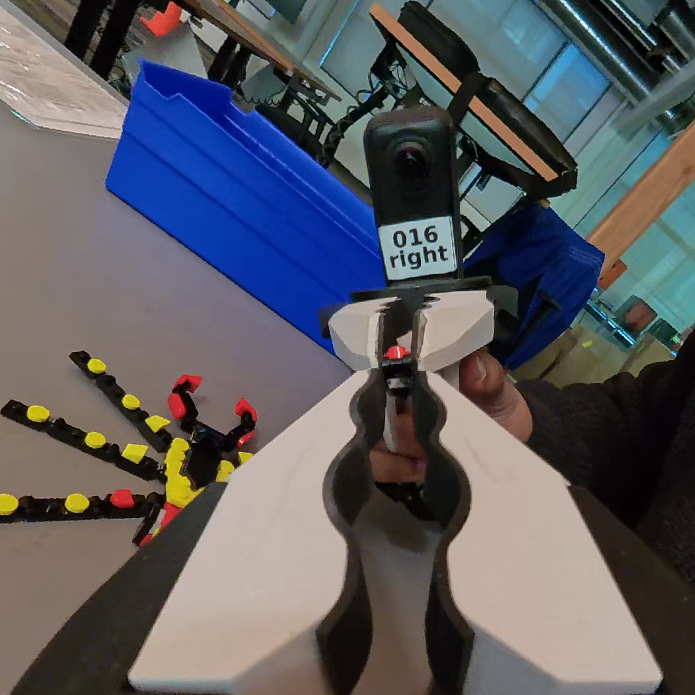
the depth at the blue bin at [241, 207]?
1. 907 mm
2. 480 mm
-> 2. 480 mm
How far is the surface at [180, 587] from me, looking through this camera?
1. 74 mm
2. 153 mm
-> 1. 74 mm
How far off is the surface at [438, 687] from whoever took this picture?
1. 169 mm
2. 248 mm
-> 2. 248 mm
Which has more distance from the camera: the surface at [672, 47] or the surface at [233, 413]?
1. the surface at [672, 47]
2. the surface at [233, 413]
-> 1. the surface at [672, 47]
